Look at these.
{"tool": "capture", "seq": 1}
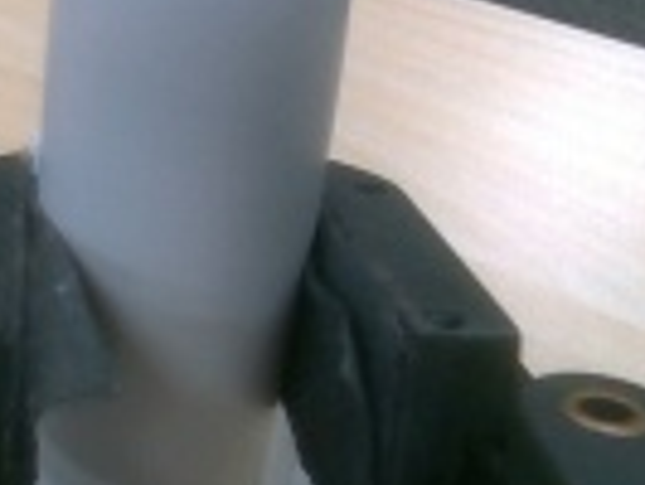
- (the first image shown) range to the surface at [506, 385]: 7.6 cm
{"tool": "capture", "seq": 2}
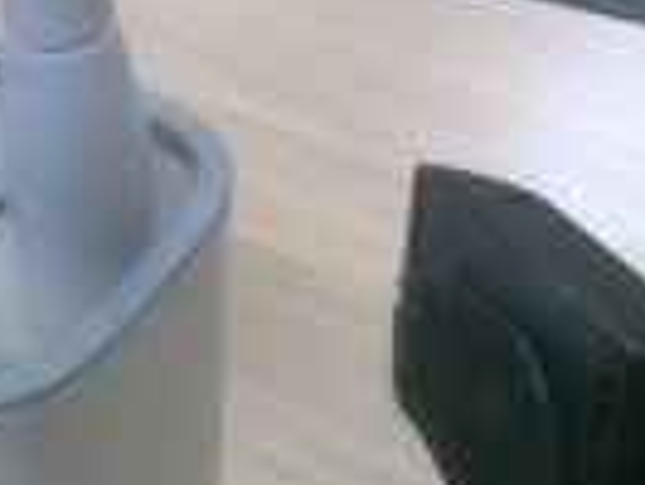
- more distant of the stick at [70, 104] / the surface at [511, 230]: The stick at [70, 104]
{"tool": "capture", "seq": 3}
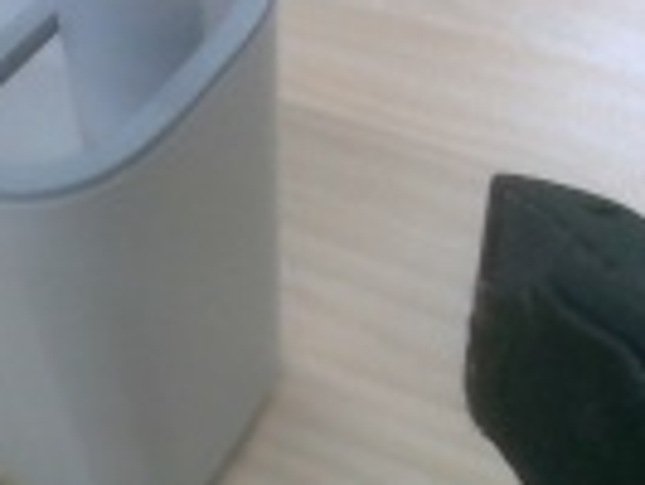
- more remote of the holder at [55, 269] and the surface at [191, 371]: The surface at [191, 371]
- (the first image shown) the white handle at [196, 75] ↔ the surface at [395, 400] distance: 2.6 cm
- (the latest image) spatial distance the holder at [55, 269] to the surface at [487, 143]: 18.4 cm
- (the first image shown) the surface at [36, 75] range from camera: 34.5 cm
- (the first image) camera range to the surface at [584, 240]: 31.9 cm
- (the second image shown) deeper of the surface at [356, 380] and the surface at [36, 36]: The surface at [356, 380]
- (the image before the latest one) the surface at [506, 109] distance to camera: 38.6 cm
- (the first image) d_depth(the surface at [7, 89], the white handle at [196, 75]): 26.4 cm
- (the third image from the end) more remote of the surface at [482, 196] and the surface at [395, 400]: The surface at [482, 196]
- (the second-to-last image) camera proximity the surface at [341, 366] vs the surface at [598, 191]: The surface at [341, 366]
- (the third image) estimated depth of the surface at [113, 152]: 15.3 cm
